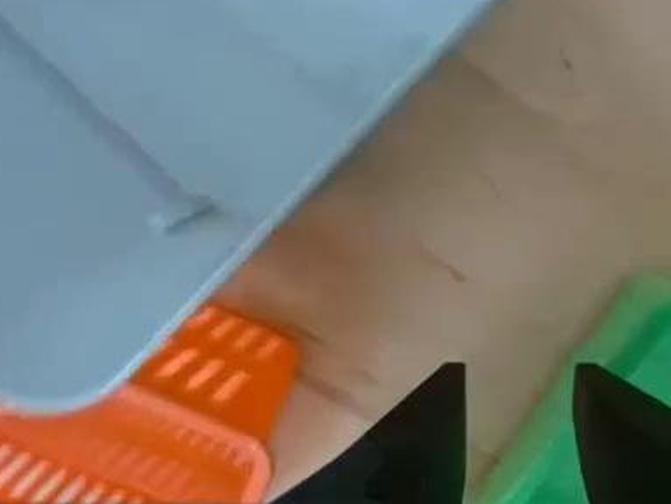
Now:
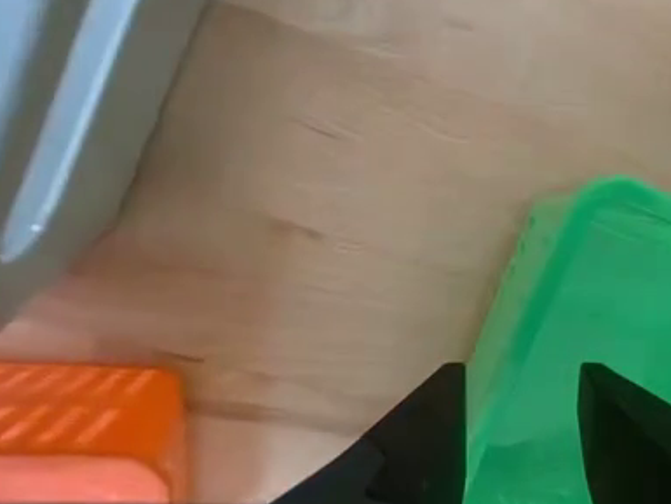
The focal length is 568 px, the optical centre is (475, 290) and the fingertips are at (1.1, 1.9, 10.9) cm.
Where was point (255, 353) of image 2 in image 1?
[366, 352]
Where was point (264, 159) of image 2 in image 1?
[439, 195]
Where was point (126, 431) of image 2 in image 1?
[248, 399]
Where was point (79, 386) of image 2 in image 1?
[221, 334]
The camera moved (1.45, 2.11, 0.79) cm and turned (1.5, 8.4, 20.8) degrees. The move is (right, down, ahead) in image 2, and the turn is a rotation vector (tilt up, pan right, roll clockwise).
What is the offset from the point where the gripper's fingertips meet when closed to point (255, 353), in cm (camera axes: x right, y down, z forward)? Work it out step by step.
Same point in image 1: (366, 352)
Lens distortion: small
Corrected for the turn = (366, 352) rotated by (-1.5, -8.4, -20.8) degrees = (311, 421)
Shift in y = 421 − 353 = 68 px
Pixels from centre = 421 − 290 = 131 px
Depth = (focal length × move down − pixels from centre × move ahead) ÷ shift = (568 × 2.11 − 131 × 0.79) ÷ 68 = (1198.48 − 103.49) ÷ 68 = 1094.99 ÷ 68 = 16.1 cm
Right of the camera = (x − centre x) × depth ÷ focal length = (255 − 475) × 16.1 ÷ 568 = -6.2 cm
Down from the camera = (y − centre y) × depth ÷ focal length = (353 − 290) × 16.1 ÷ 568 = 1.8 cm
Offset = (right, down, depth) − fingertips = (-6.2, 1.8, 16.1) − (1.1, 1.9, 10.9) = (-7.3, -0.1, 5.2) cm
Between the fingers? no
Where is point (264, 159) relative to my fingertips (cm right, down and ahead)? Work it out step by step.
Same point in image 1: (439, 195)
Lens distortion: small
Corrected for the turn = (439, 195) rotated by (-1.5, -8.4, -20.8) degrees = (326, 242)
Shift in y = 242 − 159 = 83 px
Pixels from centre = 242 − 290 = -48 px
Depth = (focal length × move down − pixels from centre × move ahead) ÷ shift = (568 × 2.11 − (-48) × 0.79) ÷ 83 = (1198.48 − (-37.92)) ÷ 83 = 1236.4 ÷ 83 = 14.9 cm
Right of the camera = (x − centre x) × depth ÷ focal length = (264 − 475) × 14.9 ÷ 568 = -5.5 cm
Down from the camera = (y − centre y) × depth ÷ focal length = (159 − 290) × 14.9 ÷ 568 = -3.4 cm
Offset = (right, down, depth) − fingertips = (-5.5, -3.4, 14.9) − (1.1, 1.9, 10.9) = (-6.6, -5.3, 4.0) cm
Between the fingers? no
